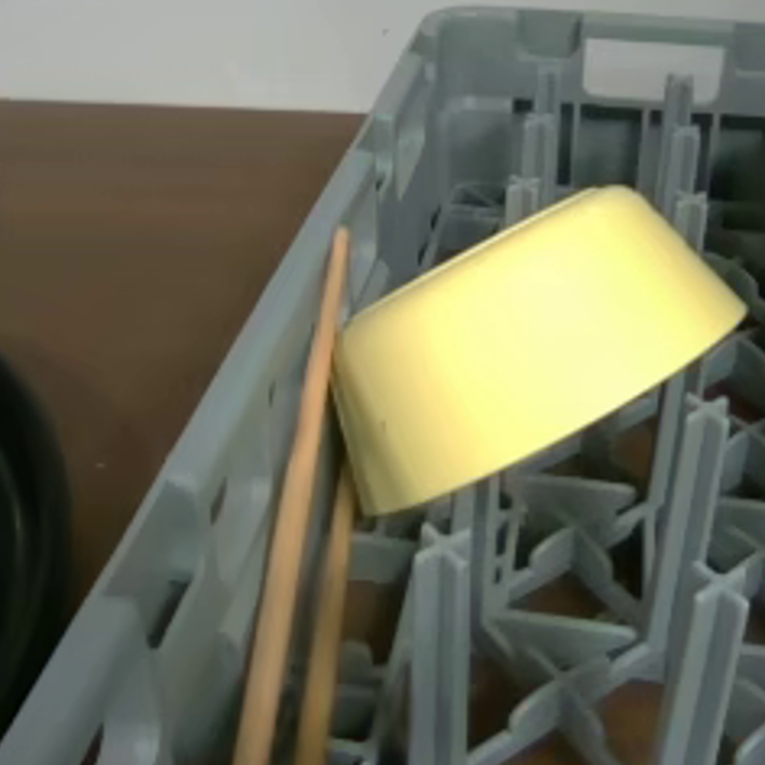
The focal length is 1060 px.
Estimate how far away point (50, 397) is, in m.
0.408
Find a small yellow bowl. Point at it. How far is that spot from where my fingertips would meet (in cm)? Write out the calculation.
Where the fingertips would meet: at (412, 614), depth ≈ 9.5 cm
Small yellow bowl: at (559, 322), depth ≈ 24.9 cm
Ahead = object depth − fingertip depth = 24.9 − 9.5 = 15.4 cm
Right of the fingertips ≈ 3.4 cm
Down from the fingertips ≈ -1.2 cm
Total distance = √(ahead² + right² + down²) = √(15.4² + 3.4² + (-1.2)²) = 15.8 cm
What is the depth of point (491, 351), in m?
0.252
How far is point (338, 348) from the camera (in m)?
0.283
